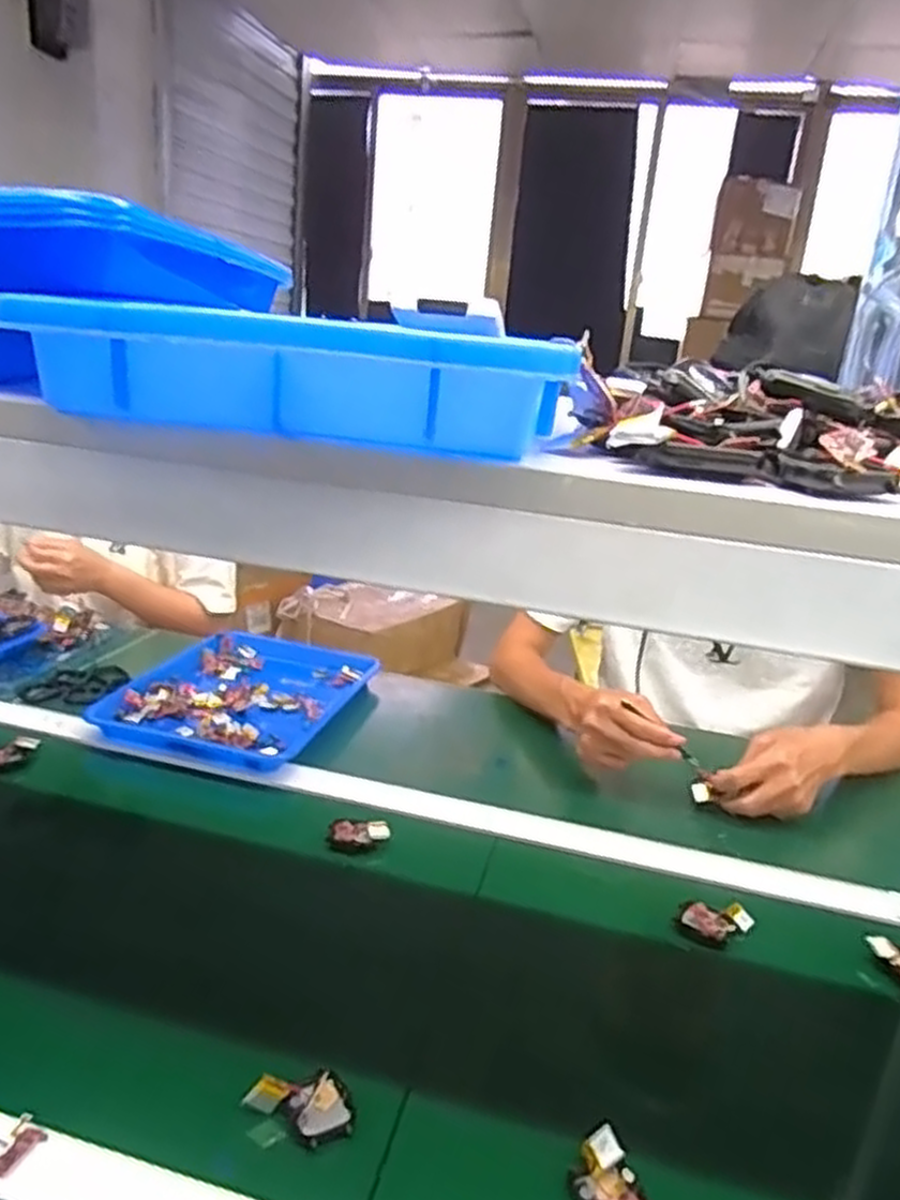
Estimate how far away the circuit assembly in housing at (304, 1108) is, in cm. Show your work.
Edge pixels: (240, 1105), (353, 1105)
Real size: about 7.0 cm
Apparent size = 353 - 240 = 113 px
Focal length: about 840 px
Depth = focal length * real size / apparent size = 840 * 7.0 / 113 = 52.0 cm
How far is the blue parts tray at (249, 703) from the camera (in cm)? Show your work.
Edge pixels: (83, 716), (378, 663)
Real size: about 37.6 cm
Apparent size = sqrt((378 - 83)^2 + (716 - 663)^2) = 300 px
Depth = focal length * real size / apparent size = 840 * 37.6 / 300 = 105.3 cm
